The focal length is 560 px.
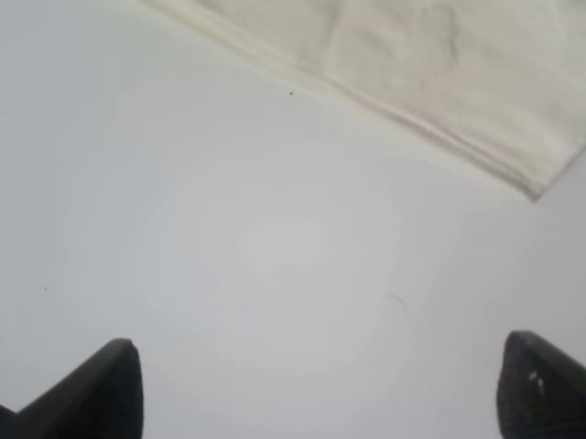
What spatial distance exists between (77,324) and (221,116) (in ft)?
0.61

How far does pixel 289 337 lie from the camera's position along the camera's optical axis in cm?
32.6

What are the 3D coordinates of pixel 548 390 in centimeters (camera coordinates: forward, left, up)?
(9.3, -4.2, -2.9)

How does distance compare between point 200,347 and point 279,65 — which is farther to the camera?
point 200,347

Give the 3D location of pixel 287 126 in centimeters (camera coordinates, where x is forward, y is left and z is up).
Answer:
(27.2, 0.2, 4.4)

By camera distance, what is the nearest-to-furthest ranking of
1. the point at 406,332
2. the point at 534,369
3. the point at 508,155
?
the point at 534,369, the point at 508,155, the point at 406,332

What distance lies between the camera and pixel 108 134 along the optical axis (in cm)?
30.5

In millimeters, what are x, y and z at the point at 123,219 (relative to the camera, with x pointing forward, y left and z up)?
(325, 99, -1)

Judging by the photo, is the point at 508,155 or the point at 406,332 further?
the point at 406,332

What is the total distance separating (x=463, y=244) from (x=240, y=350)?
0.15 metres

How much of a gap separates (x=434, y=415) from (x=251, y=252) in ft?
0.46

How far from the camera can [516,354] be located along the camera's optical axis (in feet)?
0.34

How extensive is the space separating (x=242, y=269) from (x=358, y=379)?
0.09 m

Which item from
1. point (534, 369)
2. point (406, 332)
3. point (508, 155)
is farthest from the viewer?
point (406, 332)

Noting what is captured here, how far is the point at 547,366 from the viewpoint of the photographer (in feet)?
0.31

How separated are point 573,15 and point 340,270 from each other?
0.16m

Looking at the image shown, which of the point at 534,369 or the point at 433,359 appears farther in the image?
the point at 433,359

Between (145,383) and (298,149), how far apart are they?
0.21 m

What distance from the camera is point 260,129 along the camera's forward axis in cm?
27.7

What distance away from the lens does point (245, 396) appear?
0.36m

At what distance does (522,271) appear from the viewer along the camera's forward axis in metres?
0.27

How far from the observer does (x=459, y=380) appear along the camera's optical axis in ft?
1.00

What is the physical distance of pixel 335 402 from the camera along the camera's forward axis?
336 millimetres
